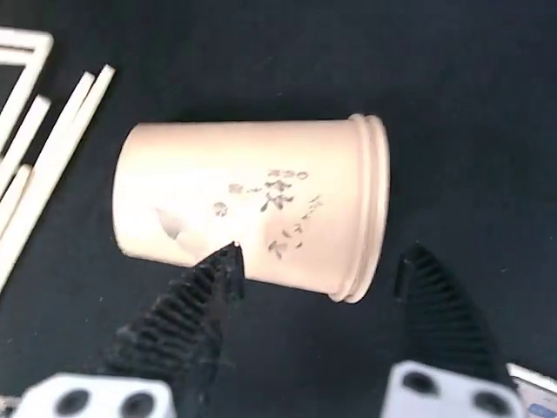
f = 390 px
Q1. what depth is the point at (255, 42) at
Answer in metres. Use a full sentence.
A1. The depth of the point at (255, 42) is 0.173 metres.

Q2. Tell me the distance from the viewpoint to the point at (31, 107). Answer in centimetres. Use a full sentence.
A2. In this image, the depth of the point at (31, 107) is roughly 17.5 centimetres.

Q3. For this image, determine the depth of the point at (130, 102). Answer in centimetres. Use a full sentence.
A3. Along the camera's viewing axis, the point at (130, 102) is 17.7 centimetres out.

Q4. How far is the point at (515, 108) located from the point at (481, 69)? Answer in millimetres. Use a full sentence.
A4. The 3D distance between the point at (515, 108) and the point at (481, 69) comes to 27 millimetres.

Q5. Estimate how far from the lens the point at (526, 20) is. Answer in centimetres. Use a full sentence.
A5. The depth of the point at (526, 20) is 17.8 centimetres.

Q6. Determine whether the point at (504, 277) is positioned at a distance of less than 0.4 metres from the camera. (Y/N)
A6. Y

